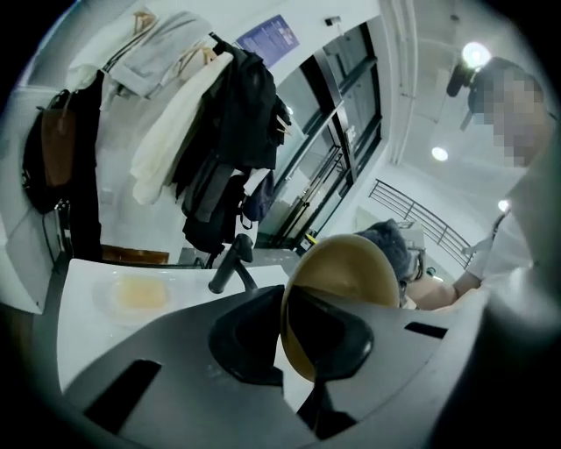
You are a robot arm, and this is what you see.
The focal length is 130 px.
Estimate the camera's range to the point at (299,174). Measure in feet. Roughly is fine.
About 6 feet
Is it more than 0.8 feet from the camera to the bowl near (351,272)? (Y/N)
N
Tell me the distance from the camera to the point at (300,149). Measure in feet. Roughly is fine.
About 5 feet
Camera-to-point at (303,220) range, in feet? Roughly is fine.
About 9 feet
Could you estimate how far the point at (337,174) is from the camera, in feet? Roughly is fine.
About 9 feet
